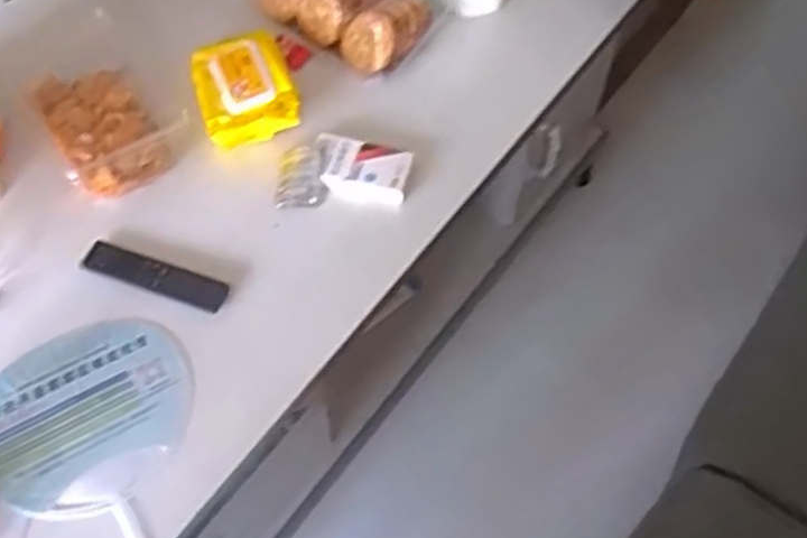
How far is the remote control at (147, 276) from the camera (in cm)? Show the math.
Edge pixels: (86, 252), (226, 301)
True size across the view ≈ 15.9 cm
Size in pixels = √((226 - 86)² + (301 - 252)²) = 148 px
Focal length ≈ 850 px
Depth = focal length · true size / size in pixels = 850 · 15.9 / 148 = 91.3 cm
